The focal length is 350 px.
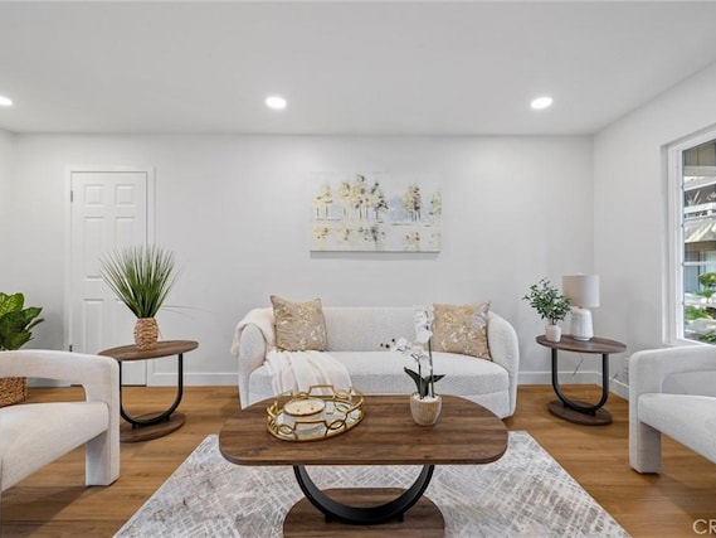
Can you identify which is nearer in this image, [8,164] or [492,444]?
[492,444]

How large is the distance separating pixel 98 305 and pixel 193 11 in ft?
9.64

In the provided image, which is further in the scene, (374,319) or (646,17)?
(374,319)

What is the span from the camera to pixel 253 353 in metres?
2.63

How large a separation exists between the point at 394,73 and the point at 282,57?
0.74 meters

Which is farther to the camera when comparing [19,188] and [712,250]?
[19,188]

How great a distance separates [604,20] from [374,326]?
2.59m

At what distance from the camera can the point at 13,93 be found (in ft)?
9.23

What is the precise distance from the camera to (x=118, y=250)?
11.7 ft

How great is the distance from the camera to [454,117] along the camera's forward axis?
3.05m

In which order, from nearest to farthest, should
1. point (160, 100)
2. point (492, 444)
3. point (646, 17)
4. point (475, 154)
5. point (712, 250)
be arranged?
point (492, 444)
point (646, 17)
point (712, 250)
point (160, 100)
point (475, 154)

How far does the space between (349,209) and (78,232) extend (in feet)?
8.78

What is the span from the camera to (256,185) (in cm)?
355

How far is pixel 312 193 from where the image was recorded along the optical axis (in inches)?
138

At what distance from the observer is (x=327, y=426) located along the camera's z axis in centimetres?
146

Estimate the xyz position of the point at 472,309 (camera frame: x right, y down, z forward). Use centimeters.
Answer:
(100, 35, 300)

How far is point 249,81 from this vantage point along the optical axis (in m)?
2.52

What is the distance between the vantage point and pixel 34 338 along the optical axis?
11.7 ft

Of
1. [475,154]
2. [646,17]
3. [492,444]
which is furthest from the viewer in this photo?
[475,154]

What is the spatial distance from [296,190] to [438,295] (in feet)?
5.82

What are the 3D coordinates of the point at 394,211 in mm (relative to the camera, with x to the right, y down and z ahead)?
(370, -574, 3460)

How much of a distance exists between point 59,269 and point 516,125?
4.63 meters

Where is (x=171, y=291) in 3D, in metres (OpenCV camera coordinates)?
(-1.84, 0.23, 3.55)
